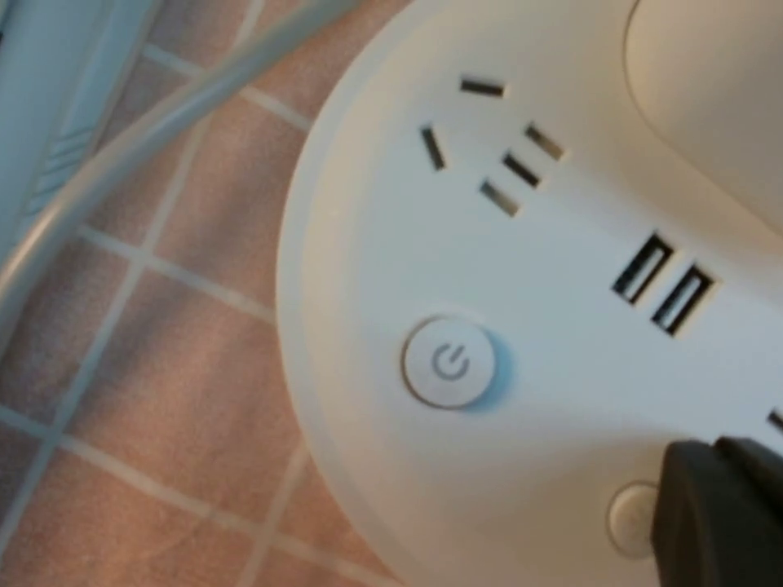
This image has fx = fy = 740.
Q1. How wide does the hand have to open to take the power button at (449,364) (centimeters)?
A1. 1.5 centimeters.

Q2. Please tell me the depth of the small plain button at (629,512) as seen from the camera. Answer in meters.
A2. 0.121 meters.

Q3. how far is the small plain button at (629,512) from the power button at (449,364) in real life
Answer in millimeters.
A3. 38 millimeters.

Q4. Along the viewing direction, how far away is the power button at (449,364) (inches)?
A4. 4.7 inches.

